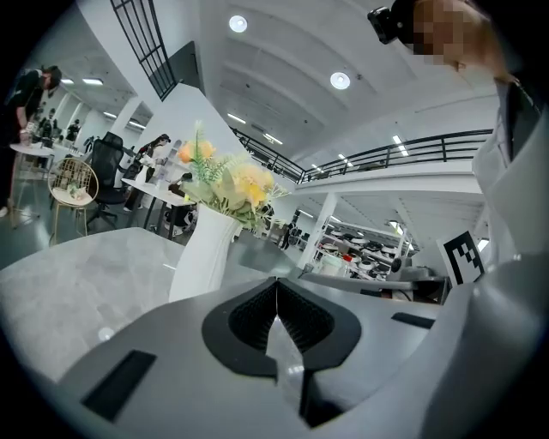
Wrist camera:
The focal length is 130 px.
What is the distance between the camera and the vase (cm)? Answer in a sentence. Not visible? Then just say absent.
Seen from the camera, the vase lies at a depth of 19 cm.
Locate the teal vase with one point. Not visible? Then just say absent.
absent
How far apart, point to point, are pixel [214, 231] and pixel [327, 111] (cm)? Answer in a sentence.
The segment joining pixel [214, 231] and pixel [327, 111] has a length of 659 cm.
